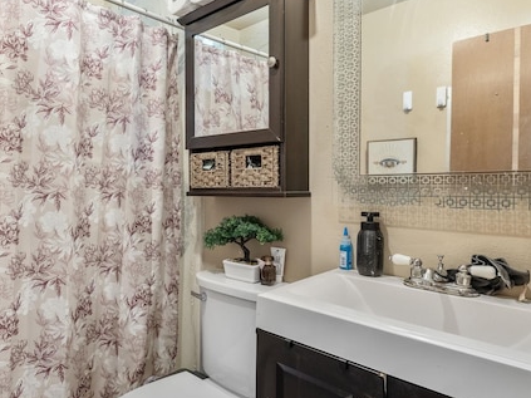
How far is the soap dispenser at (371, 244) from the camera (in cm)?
111.4
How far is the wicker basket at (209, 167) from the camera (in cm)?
144.7
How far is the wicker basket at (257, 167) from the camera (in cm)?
128.1
